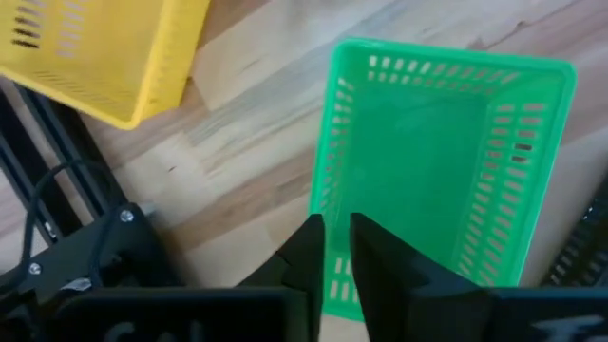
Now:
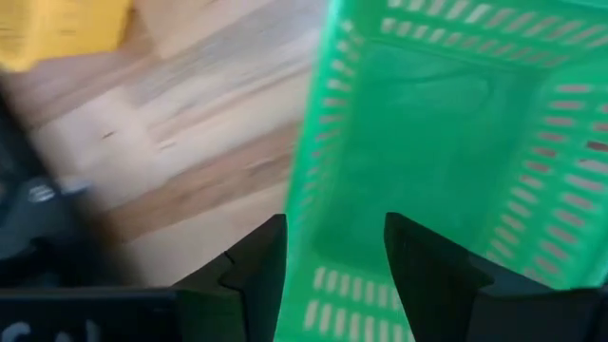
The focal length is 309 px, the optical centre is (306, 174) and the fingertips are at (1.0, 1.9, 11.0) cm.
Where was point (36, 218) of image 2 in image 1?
[124, 235]
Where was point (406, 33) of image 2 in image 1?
[384, 80]
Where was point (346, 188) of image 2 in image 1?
[351, 196]
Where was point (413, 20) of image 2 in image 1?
[387, 72]
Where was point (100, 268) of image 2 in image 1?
[169, 272]
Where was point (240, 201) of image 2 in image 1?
[273, 212]
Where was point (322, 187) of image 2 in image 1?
[333, 195]
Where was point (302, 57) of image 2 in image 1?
[312, 101]
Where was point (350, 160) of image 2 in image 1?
[353, 174]
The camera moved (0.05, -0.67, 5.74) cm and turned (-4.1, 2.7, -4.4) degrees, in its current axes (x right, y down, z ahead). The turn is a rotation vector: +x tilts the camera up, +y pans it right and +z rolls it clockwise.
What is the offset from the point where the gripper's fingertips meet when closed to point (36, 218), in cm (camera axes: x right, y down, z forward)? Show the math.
In image 1: (124, 235)
Lens distortion: small
Corrected for the turn = (124, 235) rotated by (4.1, -2.7, 4.4) degrees = (102, 199)
Disparity in x = 102 - 36 = 66 px
Pixels from centre = 102 - 306 = -204 px
Depth = (focal length * move right - pixels from centre * move ahead) / disparity = (309 * 0.05 - (-204) * 5.74) / 66 = (15.45 - (-1170.96)) / 66 = 1186.41 / 66 = 18.0 cm
Right of the camera ≈ -16.0 cm
Down from the camera ≈ 2.6 cm
From the fingertips = (right, down, depth) - fingertips = (-16.0, 2.6, 18.0) - (1.0, 1.9, 11.0) = (-17.0, 0.7, 7.0) cm
Would closing now pinch that exact spot? no
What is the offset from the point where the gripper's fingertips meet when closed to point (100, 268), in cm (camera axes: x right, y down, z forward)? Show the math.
In image 1: (169, 272)
Lens distortion: small
Corrected for the turn = (169, 272) rotated by (4.1, -2.7, 4.4) degrees = (148, 239)
Disparity in x = 148 - 100 = 48 px
Pixels from centre = 148 - 306 = -158 px
Depth = (focal length * move right - pixels from centre * move ahead) / disparity = (309 * 0.05 - (-158) * 5.74) / 48 = (15.45 - (-906.92)) / 48 = 922.37 / 48 = 19.2 cm
Right of the camera ≈ -13.0 cm
Down from the camera ≈ 5.9 cm
From the fingertips = (right, down, depth) - fingertips = (-13.0, 5.9, 19.2) - (1.0, 1.9, 11.0) = (-14.0, 4.0, 8.2) cm
Would closing now pinch that exact spot? no
